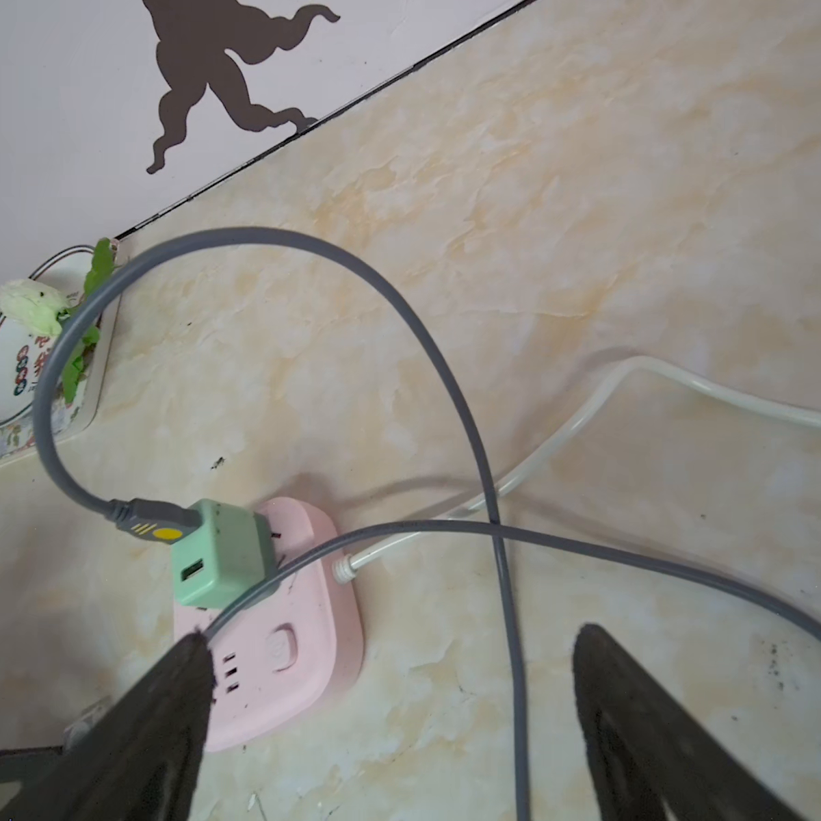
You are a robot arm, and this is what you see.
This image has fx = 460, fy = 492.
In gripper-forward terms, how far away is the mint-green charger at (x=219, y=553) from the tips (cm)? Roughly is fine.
9 centimetres or so.
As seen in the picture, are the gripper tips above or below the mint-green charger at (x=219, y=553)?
The gripper tips appear below the mint-green charger at (x=219, y=553) in the picture.
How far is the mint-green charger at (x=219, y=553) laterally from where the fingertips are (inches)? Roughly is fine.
Something like 3 inches left.
